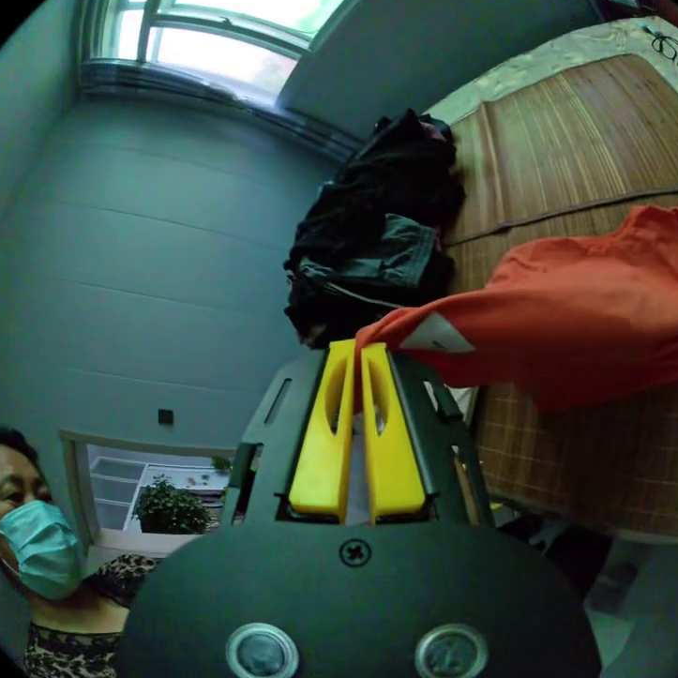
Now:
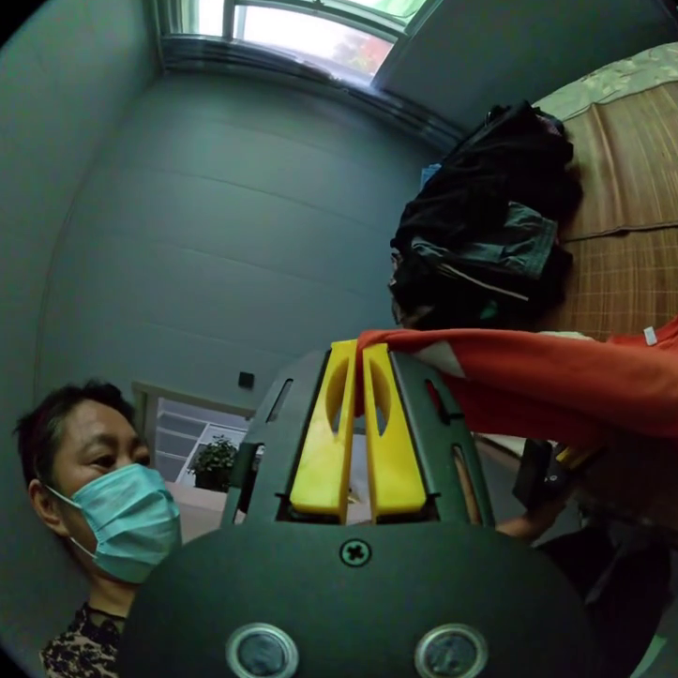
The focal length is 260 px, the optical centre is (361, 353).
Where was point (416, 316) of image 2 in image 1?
[312, 337]
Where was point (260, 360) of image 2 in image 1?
[179, 395]
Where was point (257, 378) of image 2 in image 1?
[176, 414]
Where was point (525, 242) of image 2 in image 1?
[403, 253]
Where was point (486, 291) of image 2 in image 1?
[370, 305]
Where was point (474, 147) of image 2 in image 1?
[358, 162]
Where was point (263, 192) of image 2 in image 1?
[168, 222]
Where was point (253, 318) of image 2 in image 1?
[165, 352]
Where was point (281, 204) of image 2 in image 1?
[186, 233]
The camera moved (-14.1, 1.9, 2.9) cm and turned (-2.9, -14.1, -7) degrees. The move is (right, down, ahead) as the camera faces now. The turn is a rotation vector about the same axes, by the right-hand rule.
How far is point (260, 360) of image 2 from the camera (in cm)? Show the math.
In image 1: (179, 395)
Lens distortion: too large to triangulate
Depth by eye: about 152.2 cm
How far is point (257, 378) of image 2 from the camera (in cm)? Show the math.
In image 1: (176, 414)
Lens distortion: too large to triangulate
Depth by eye: about 152.0 cm
